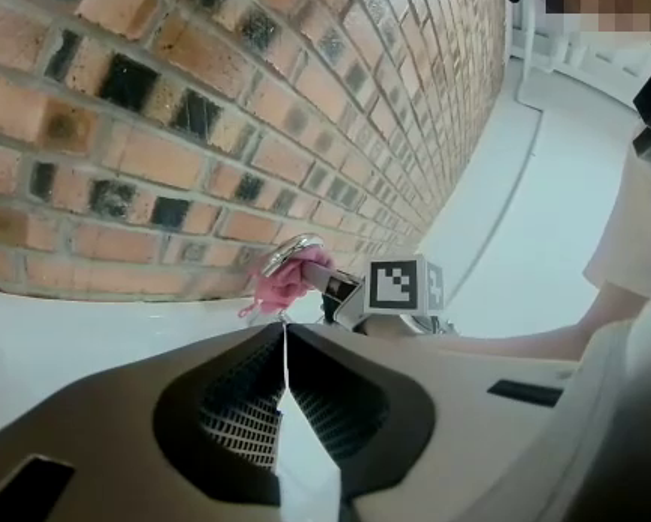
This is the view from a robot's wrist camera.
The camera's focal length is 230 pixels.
**Question:** The cloth at (287,282) is how far from the faucet at (296,245)?
**Answer:** 7.1 centimetres

**Question:** Compute the norm of the vector from the spot at (498,185) to the spot at (176,259).
**Answer:** 180.4 centimetres

**Question:** Depth reading at the faucet at (296,245)?
**Answer:** 32.8 centimetres

**Question:** Tell me how far into the scene the cloth at (287,282) sits, measured from the camera.
**Answer:** 36.7 centimetres

